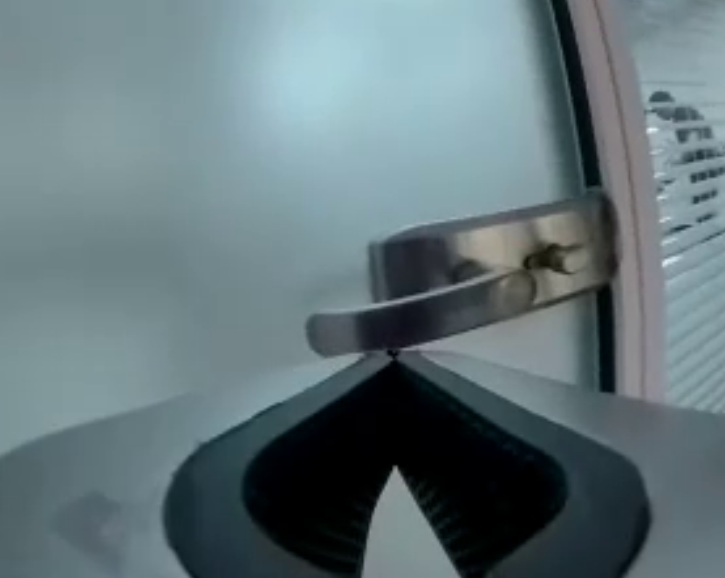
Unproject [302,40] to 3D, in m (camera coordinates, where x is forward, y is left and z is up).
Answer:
(0.199, 0.038, 0.144)

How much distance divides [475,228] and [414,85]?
0.330 ft

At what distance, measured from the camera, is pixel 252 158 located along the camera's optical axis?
207 mm

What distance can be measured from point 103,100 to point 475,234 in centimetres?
23.1

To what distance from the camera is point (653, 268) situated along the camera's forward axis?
29.2cm

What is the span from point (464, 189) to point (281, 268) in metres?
0.127

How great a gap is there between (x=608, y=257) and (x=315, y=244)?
219 mm

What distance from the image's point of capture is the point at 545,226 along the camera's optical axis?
0.826ft

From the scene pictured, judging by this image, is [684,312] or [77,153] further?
[684,312]

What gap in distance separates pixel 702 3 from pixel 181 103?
58.4 centimetres

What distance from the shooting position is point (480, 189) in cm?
25.3

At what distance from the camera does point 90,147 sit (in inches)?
7.09

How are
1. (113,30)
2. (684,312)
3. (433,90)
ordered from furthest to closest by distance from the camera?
(684,312), (433,90), (113,30)

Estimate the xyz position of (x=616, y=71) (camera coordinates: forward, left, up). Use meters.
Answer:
(0.248, -0.208, 0.162)

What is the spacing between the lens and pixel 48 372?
0.198 m

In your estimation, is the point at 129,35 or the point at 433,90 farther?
the point at 433,90

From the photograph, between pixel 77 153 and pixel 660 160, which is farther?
pixel 660 160

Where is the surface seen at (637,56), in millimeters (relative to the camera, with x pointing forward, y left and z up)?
(269, -256, 197)

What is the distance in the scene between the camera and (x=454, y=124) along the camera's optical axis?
0.783ft

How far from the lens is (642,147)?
0.878 feet

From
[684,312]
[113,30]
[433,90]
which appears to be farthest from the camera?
[684,312]

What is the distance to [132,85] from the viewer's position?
0.586 feet

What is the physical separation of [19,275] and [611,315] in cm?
39.9
